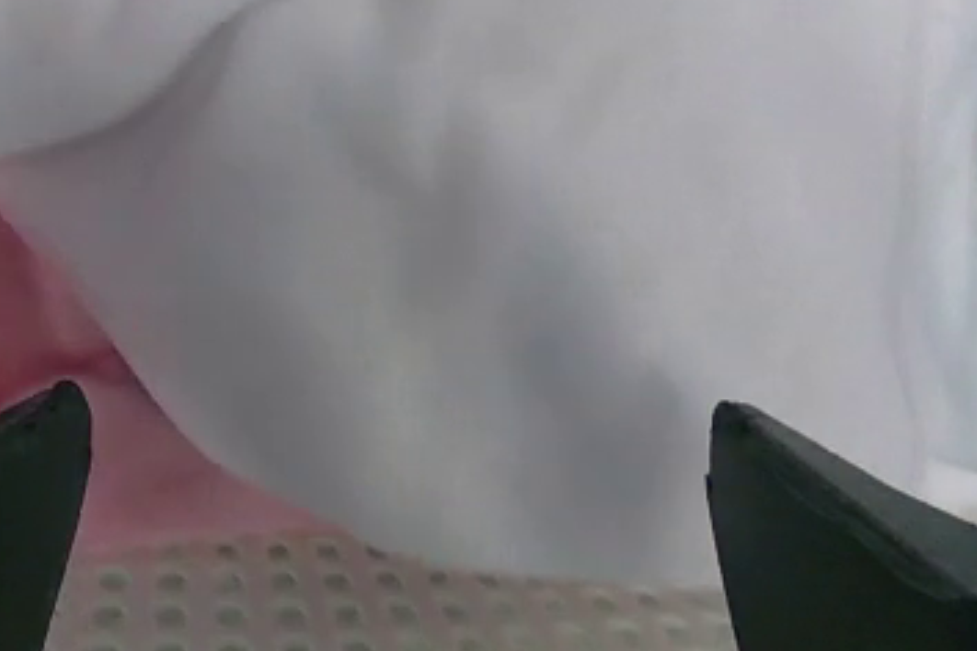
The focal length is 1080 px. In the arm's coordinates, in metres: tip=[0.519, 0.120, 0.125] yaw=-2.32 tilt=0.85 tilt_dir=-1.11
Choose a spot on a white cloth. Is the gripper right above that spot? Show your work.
White cloth: at (500, 39)
Spot straight below the gripper: (356, 398)
Gap right in the picture ≈ 0.015 m
Gap up in the picture ≈ 0.053 m
Picture right, in the arm's axes = (cos(yaw), sin(yaw)) = (cos(-2.32), sin(-2.32)) = (-0.681, -0.732)
Picture up, in the arm's axes = (-sin(yaw), cos(yaw)) = (0.732, -0.681)
Move = gap right * picture right + gap up * picture up = 0.015 * (-0.681, -0.732) + 0.053 * (0.732, -0.681) = (0.029, -0.047) m
Goal = tip + move = (0.519, 0.120) + (0.029, -0.047) = (0.548, 0.073) m
Length of the move = sqrt(0.029^2 + (-0.047)^2) = 0.055 m
Lined up (within 0.02 m)? 0.055 >= 0.02, so no
